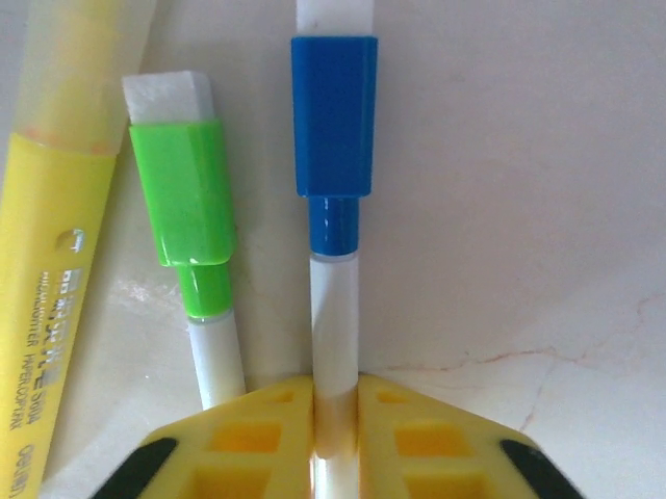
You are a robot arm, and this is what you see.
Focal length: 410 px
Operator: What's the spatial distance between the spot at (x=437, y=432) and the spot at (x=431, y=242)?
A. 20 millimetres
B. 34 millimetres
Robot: B
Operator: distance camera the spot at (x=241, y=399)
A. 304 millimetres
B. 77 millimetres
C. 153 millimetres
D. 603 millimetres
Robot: B
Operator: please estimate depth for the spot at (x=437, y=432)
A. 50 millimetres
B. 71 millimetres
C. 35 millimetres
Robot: B
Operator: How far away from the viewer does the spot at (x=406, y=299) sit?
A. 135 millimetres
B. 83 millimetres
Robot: B
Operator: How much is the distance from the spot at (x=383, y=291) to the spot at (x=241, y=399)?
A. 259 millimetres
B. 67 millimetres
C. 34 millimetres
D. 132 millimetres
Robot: C
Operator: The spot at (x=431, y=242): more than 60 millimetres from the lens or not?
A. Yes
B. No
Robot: A
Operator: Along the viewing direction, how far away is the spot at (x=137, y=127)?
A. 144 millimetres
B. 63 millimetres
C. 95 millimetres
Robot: B
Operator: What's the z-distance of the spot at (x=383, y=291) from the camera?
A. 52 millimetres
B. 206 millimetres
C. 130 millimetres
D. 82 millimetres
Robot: D
